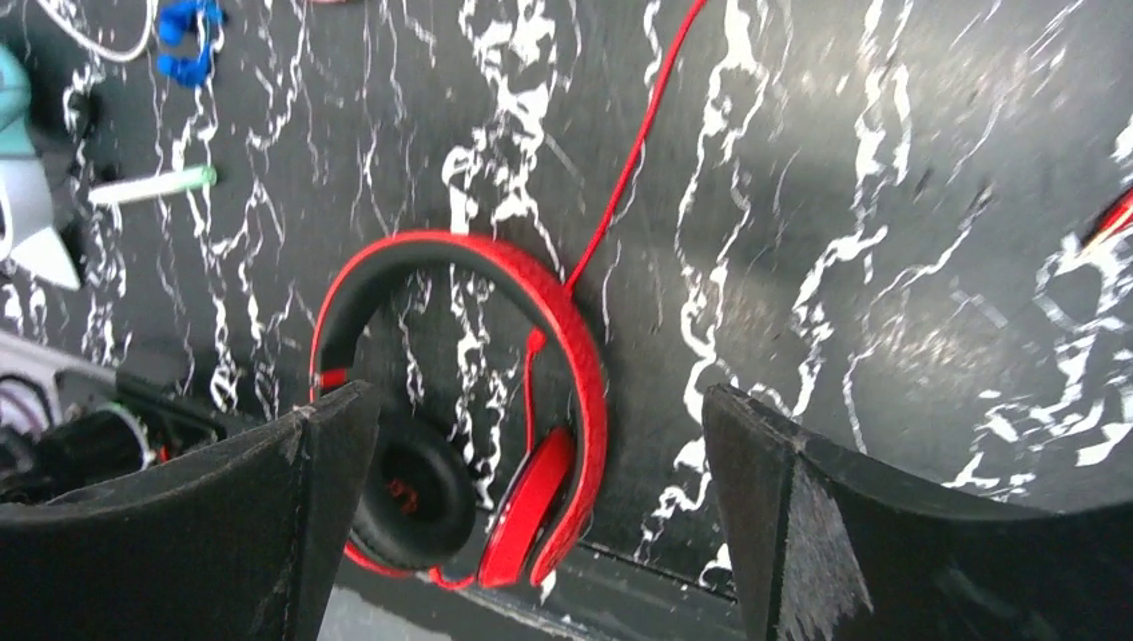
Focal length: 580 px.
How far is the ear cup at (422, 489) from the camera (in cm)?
33.1
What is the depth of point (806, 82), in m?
0.240
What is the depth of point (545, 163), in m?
0.292
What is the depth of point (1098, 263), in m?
0.221
